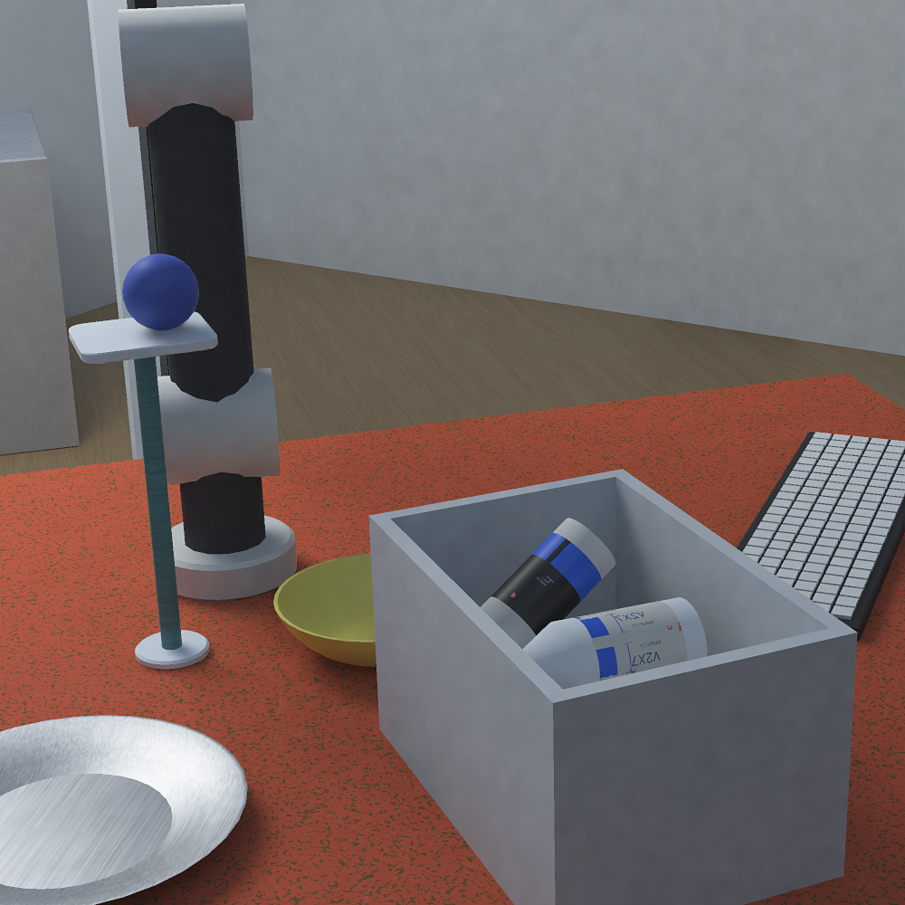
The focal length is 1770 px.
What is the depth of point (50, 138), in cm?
456.6
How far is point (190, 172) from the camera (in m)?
1.435
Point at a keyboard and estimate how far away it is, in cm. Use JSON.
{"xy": [834, 522], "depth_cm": 159.6}
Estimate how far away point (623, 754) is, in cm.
101.5
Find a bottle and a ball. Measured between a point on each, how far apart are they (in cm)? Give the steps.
Bottle: pixel (549, 582), depth ≈ 120.0 cm
Ball: pixel (160, 291), depth ≈ 130.0 cm
Offset in the image plane ≈ 34.7 cm
Depth offset = 130.0 − 120.0 = 10.0 cm
Distance = √(offset in the image plane² + depth offset²) = √(34.7² + 10.0²) = 36.1 cm
